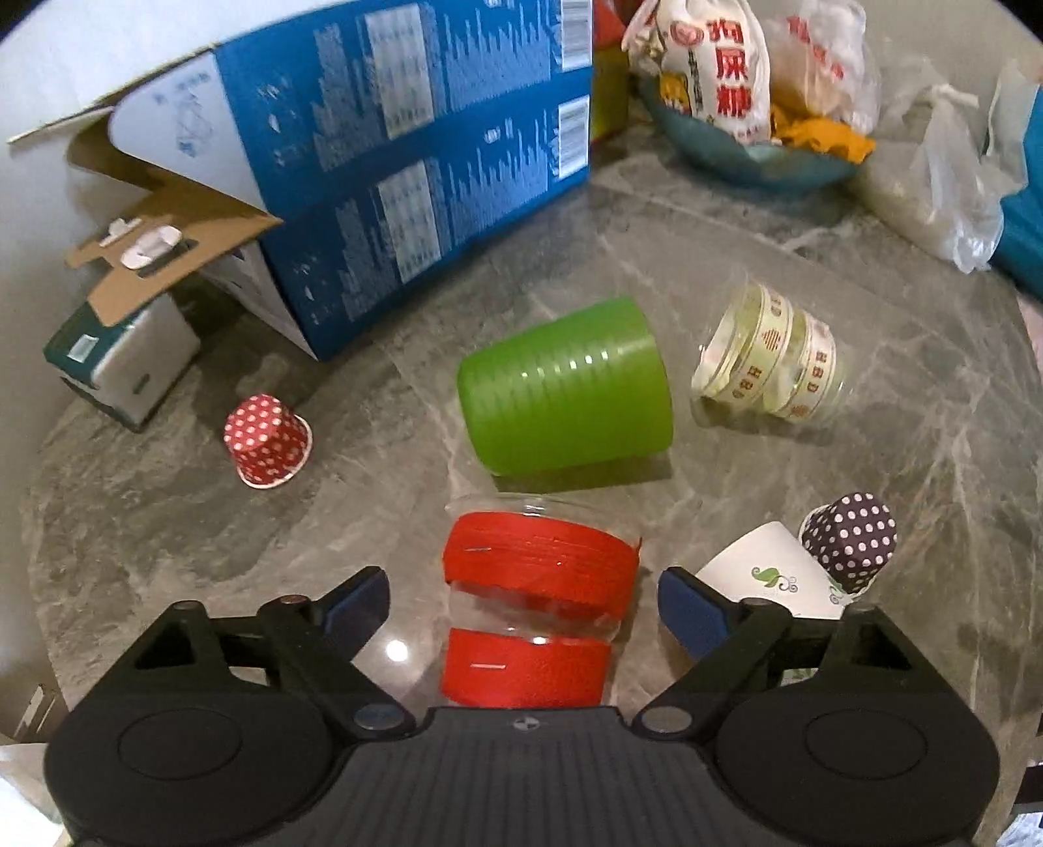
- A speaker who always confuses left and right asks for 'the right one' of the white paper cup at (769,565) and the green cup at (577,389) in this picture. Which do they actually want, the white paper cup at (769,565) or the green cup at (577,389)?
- the green cup
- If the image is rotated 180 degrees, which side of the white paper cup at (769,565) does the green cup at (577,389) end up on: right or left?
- right
